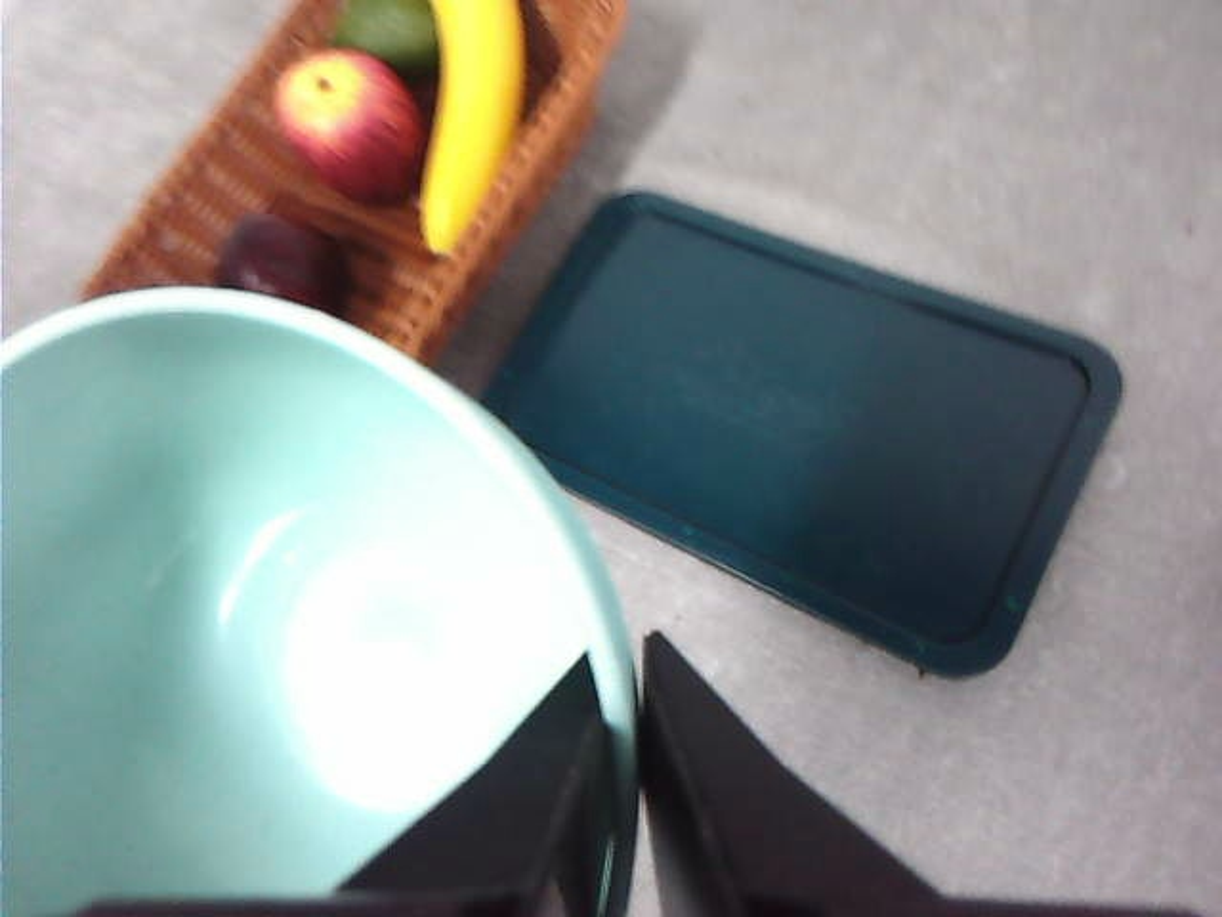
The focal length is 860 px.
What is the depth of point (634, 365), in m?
0.429
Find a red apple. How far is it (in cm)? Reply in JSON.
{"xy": [348, 125], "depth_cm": 43.5}
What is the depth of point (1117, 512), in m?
0.358
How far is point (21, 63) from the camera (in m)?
0.632
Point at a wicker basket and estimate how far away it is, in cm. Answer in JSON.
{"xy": [193, 191], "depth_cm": 46.8}
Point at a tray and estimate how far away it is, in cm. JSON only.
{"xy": [821, 423], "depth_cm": 39.6}
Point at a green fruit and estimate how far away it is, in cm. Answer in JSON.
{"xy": [392, 29], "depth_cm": 45.3}
